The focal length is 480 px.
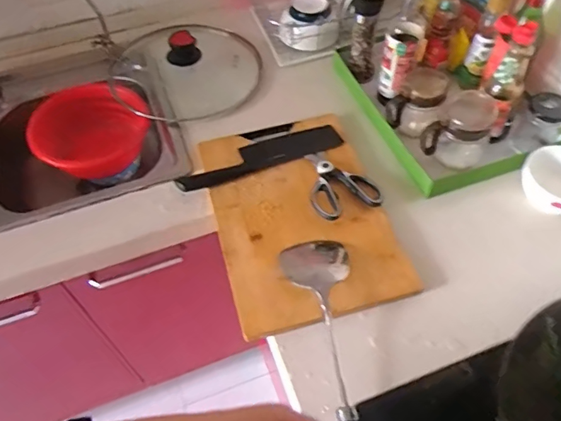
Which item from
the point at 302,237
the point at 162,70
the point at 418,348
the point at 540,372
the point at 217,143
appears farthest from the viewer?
the point at 162,70

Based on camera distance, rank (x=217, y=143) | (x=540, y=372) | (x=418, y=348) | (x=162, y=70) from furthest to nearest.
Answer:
(x=162, y=70) > (x=217, y=143) > (x=418, y=348) > (x=540, y=372)

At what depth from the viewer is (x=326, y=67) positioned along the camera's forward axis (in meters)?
0.996

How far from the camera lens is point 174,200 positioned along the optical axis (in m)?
0.781

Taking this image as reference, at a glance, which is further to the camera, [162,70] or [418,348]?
[162,70]

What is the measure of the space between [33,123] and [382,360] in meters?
0.785

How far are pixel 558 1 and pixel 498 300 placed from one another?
0.488 m

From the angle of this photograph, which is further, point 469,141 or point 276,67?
point 276,67

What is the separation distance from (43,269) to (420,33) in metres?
0.729

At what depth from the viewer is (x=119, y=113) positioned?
103.9 centimetres

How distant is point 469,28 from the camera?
918 mm

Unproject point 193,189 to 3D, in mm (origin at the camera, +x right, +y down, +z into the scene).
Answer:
(-144, -35, 787)

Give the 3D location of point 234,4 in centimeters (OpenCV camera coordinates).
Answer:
(-11.4, -51.0, 117.8)

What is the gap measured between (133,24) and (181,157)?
18.57 inches

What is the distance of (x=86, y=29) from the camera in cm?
110.0

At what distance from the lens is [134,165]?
1018 mm

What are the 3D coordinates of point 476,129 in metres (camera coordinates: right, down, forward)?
(0.309, -0.128, 0.754)

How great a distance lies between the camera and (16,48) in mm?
1065

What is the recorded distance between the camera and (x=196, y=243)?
116.5 centimetres

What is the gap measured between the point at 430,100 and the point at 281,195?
298 mm

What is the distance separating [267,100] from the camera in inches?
37.46

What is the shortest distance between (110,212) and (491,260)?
0.606 meters

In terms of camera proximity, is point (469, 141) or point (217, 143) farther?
point (217, 143)
